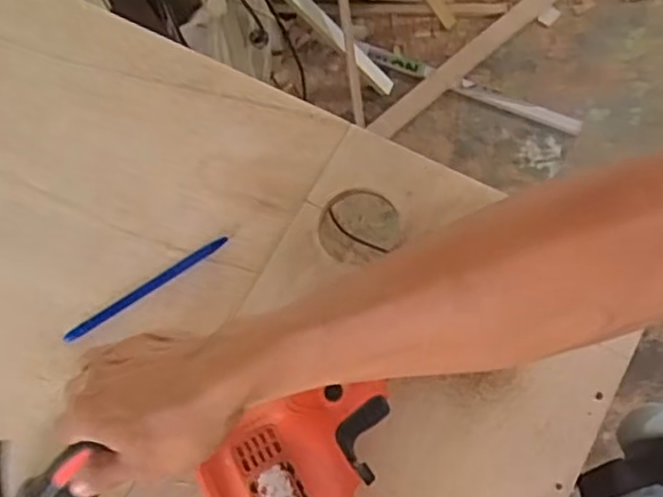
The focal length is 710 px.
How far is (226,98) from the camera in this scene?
594mm

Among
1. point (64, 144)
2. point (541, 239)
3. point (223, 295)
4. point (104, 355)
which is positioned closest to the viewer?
point (541, 239)

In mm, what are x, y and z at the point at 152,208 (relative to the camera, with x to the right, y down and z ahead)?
(-138, -30, 569)

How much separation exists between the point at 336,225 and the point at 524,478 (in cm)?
22.8

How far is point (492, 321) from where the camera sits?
0.334 m

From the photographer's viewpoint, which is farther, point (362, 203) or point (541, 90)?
point (541, 90)

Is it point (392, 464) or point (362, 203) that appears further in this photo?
point (362, 203)

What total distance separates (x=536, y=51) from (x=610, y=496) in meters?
1.188

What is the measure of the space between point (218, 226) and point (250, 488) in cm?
21.0

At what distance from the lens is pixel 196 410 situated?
37.5 cm

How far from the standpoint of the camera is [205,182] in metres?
0.575

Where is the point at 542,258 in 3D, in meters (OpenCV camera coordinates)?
(0.095, 0.005, 0.314)

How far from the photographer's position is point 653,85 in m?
1.424

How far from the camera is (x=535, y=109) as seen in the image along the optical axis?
56.92 inches

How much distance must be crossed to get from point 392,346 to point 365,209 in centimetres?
20.5

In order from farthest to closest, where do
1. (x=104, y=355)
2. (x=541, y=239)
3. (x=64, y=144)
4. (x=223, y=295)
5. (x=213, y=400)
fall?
1. (x=64, y=144)
2. (x=223, y=295)
3. (x=104, y=355)
4. (x=213, y=400)
5. (x=541, y=239)

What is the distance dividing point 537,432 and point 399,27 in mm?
1251

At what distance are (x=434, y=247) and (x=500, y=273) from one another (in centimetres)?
3.7

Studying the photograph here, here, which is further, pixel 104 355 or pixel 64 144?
pixel 64 144

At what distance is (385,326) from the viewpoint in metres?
0.348

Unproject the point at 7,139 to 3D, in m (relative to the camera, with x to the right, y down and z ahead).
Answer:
(-0.259, -0.086, 0.602)

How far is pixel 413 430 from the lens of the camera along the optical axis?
48.5 centimetres

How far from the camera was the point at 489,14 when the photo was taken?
1576 mm
